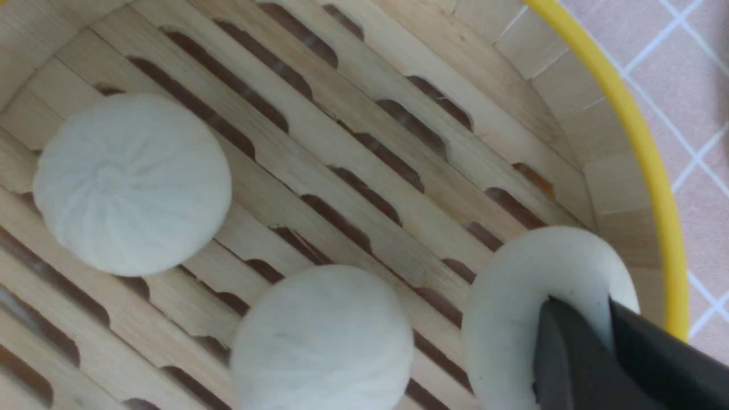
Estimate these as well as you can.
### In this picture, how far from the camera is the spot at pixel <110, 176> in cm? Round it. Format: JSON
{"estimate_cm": 13}

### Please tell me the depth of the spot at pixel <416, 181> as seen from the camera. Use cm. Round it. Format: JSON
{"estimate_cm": 18}

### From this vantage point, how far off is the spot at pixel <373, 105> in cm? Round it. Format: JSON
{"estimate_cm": 18}

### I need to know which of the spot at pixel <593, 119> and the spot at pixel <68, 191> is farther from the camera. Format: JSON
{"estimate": "spot at pixel <593, 119>"}

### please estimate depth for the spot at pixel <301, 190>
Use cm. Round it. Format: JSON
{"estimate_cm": 17}

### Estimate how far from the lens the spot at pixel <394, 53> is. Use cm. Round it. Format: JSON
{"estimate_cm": 18}

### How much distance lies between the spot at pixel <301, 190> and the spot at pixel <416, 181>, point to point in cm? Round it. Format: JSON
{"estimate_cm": 4}

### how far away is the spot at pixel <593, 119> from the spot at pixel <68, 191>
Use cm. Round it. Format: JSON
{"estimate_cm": 15}

